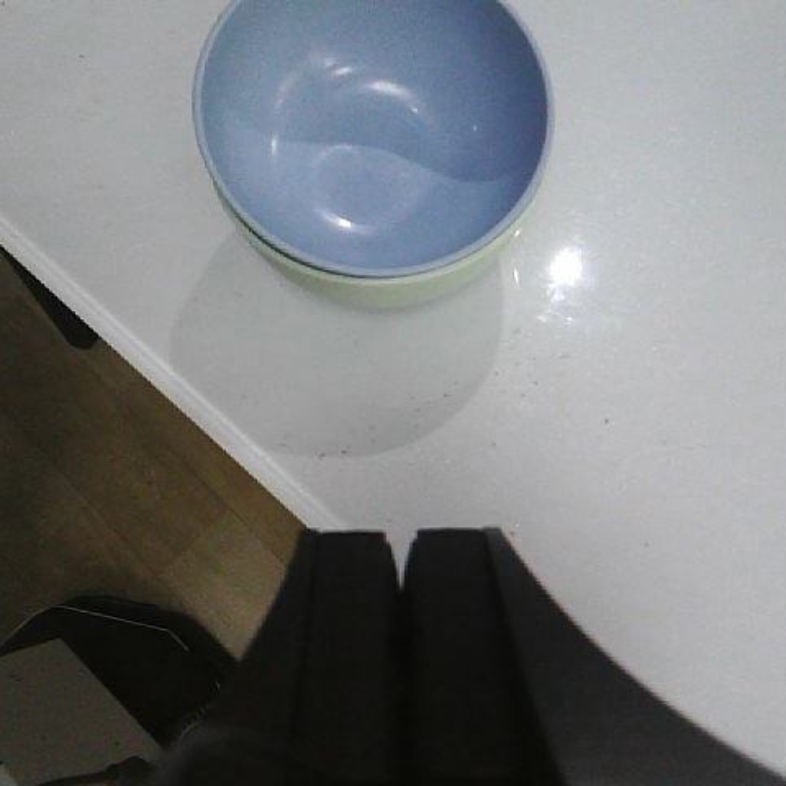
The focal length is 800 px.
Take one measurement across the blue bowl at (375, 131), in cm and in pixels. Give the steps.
True size: about 13.1 cm
Opposite edges: (198, 138), (547, 138)
Size in the image = 547 - 198 = 349 px
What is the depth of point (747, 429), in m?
0.33
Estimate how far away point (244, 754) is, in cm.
7.3
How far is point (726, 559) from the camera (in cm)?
30.6
